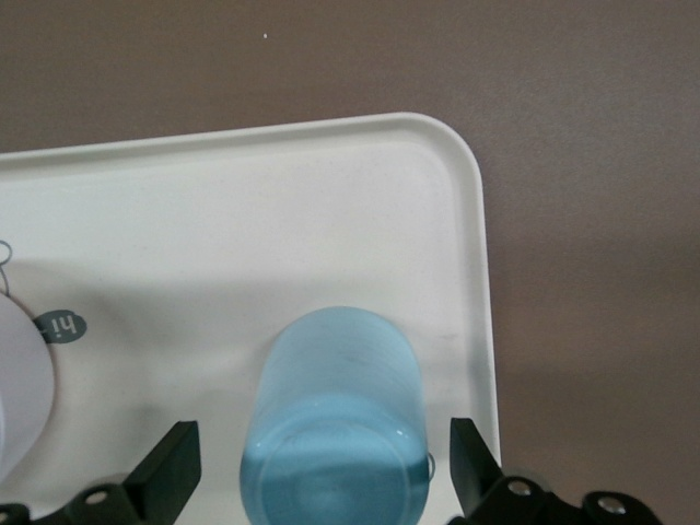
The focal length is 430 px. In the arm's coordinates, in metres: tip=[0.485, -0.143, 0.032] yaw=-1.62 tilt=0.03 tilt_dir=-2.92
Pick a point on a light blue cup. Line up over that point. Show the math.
Light blue cup: pixel (336, 451)
Where the gripper would land: (326, 427)
Gap right in the image ≈ 0.006 m
Gap up in the image ≈ 0.016 m, ignoring height (the point only appears below the landing spot because of the viewpoint)
Image right, in the arm's axes = (cos(yaw), sin(yaw)) = (cos(-1.62), sin(-1.62)) = (-0.049, -0.999)
Image up, in the arm's axes = (-sin(yaw), cos(yaw)) = (0.999, -0.049)
Move = gap right × image right + gap up × image up = 0.006 × (-0.049, -0.999) + 0.016 × (0.999, -0.049) = (0.016, -0.007) m
New position = tip + move = (0.485, -0.143) + (0.016, -0.007) = (0.501, -0.150) m
Distance to move = √(0.016² + (-0.007)²) = 0.017 m
Lined up already (within 0.02 m)? 0.017 < 0.02, so yes
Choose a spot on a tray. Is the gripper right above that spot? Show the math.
Tray: pixel (188, 245)
Where the gripper would land: (326, 427)
Gap right in the image ≈ -0.063 m
Gap up in the image ≈ 0.069 m
Image right, in the arm's axes = (cos(yaw), sin(yaw)) = (cos(-1.62), sin(-1.62)) = (-0.049, -0.999)
Image up, in the arm's axes = (-sin(yaw), cos(yaw)) = (0.999, -0.049)
Move = gap right × image right + gap up × image up = -0.063 × (-0.049, -0.999) + 0.069 × (0.999, -0.049) = (0.072, 0.060) m
New position = tip + move = (0.485, -0.143) + (0.072, 0.060) = (0.557, -0.083) m
Distance to move = √(0.072² + 0.060²) = 0.094 m
Lined up (within 0.02 m)? 0.094 ≥ 0.02, so no
